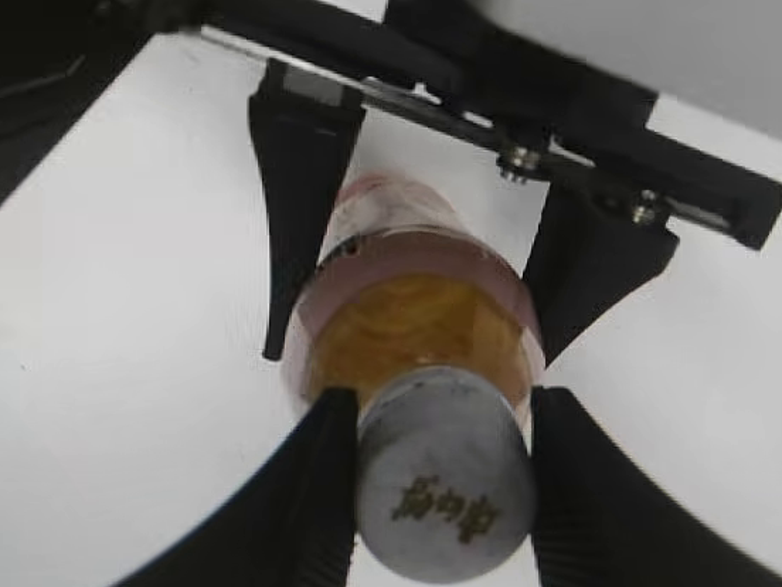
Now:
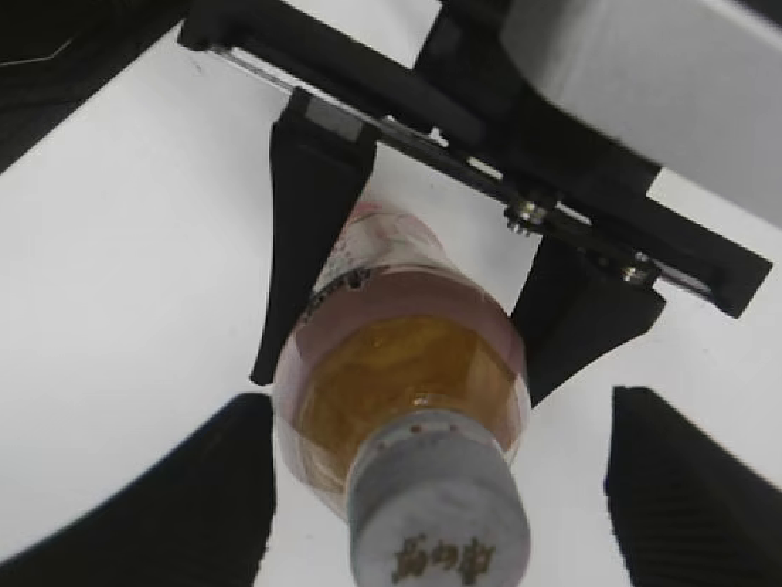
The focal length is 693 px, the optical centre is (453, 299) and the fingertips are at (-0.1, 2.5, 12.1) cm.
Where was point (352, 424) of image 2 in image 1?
[356, 386]
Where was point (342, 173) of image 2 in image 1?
[328, 140]
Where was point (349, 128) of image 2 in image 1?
[330, 93]
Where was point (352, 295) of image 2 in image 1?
[349, 260]
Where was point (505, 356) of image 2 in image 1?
[509, 309]
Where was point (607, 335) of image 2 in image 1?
[620, 281]
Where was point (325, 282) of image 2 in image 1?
[326, 254]
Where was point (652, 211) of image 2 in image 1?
[654, 144]
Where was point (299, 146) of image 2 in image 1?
[280, 118]
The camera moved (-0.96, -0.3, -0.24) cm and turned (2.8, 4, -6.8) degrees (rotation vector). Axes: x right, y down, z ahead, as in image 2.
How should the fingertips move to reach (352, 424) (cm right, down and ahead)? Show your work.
Same point in image 1: (356, 386)
Lens distortion: small
Without the rotation = (356, 386) rotated by (-2.8, -4, 6.8) degrees = (293, 407)
Disparity in x = 293 - 352 = -59 px
Pixels from centre = 293 - 453 = -160 px
Depth = (focal length * move right - pixels from centre * move ahead) / disparity = (693 * (-0.96) - (-160) * (-0.24)) / (-59) = (-665.28 - 38.4) / (-59) = -703.68 / (-59) = 11.9 cm
Right of the camera = (x - centre x) * depth / focal length = (352 - 453) * 11.9 / 693 = -1.7 cm
Down from the camera = (y - centre y) * depth / focal length = (424 - 299) * 11.9 / 693 = 2.1 cm
From the fingertips = (right, down, depth) - fingertips = (-1.7, 2.1, 11.9) - (-0.1, 2.5, 12.1) = (-1.6, -0.4, -0.2) cm
If I closed now, would that point be between the fingertips? yes
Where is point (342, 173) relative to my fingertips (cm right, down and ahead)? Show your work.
Same point in image 1: (328, 140)
Lens distortion: small
Without the rotation = (328, 140) rotated by (-2.8, -4, 6.8) degrees = (297, 157)
Disparity in x = 297 - 342 = -45 px
Pixels from centre = 297 - 453 = -156 px
Depth = (focal length * move right - pixels from centre * move ahead) / disparity = (693 * (-0.96) - (-156) * (-0.24)) / (-45) = (-665.28 - 37.44) / (-45) = -702.72 / (-45) = 15.6 cm
Right of the camera = (x - centre x) * depth / focal length = (342 - 453) * 15.6 / 693 = -2.5 cm
Down from the camera = (y - centre y) * depth / focal length = (173 - 299) * 15.6 / 693 = -2.8 cm
From the fingertips = (right, down, depth) - fingertips = (-2.5, -2.8, 15.6) - (-0.1, 2.5, 12.1) = (-2.4, -5.3, 3.5) cm
If I closed now, would that point be between the fingertips? no
